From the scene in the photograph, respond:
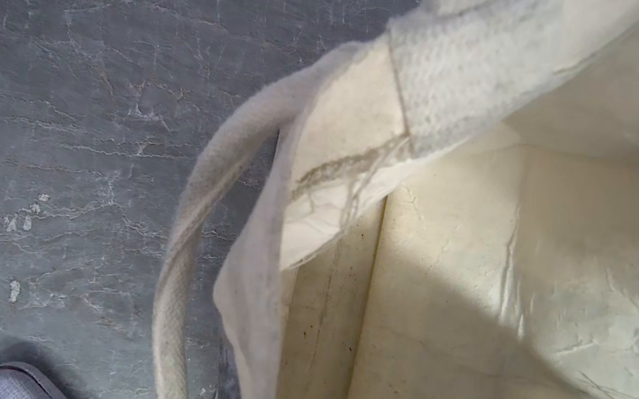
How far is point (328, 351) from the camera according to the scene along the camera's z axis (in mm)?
318

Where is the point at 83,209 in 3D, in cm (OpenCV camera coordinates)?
(-18.5, 0.7, 26.4)

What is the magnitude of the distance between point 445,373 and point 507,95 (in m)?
0.295

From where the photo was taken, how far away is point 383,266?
0.357 metres

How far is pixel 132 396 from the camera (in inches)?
10.25

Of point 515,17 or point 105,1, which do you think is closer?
point 515,17

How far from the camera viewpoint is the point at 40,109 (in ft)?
0.858

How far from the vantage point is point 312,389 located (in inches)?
11.97

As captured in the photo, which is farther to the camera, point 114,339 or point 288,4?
point 288,4

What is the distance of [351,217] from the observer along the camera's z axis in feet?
0.338

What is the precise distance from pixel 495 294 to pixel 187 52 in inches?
12.70

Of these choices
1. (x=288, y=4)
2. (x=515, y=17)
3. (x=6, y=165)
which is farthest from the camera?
(x=288, y=4)

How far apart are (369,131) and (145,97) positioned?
0.268 m

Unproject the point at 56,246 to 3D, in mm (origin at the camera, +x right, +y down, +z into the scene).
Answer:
(-201, 33, 253)

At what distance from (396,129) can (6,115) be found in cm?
30.4

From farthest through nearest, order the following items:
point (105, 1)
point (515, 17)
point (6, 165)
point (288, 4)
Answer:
point (288, 4) > point (105, 1) > point (6, 165) > point (515, 17)

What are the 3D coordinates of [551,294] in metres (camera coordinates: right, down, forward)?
(0.167, 0.067, 0.298)

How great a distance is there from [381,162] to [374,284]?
0.912 ft

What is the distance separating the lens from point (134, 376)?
0.263 m

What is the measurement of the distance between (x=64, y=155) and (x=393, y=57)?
27.9cm

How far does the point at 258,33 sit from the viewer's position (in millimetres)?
350

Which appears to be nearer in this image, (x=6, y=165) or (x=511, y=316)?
(x=6, y=165)

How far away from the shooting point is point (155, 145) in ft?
0.969
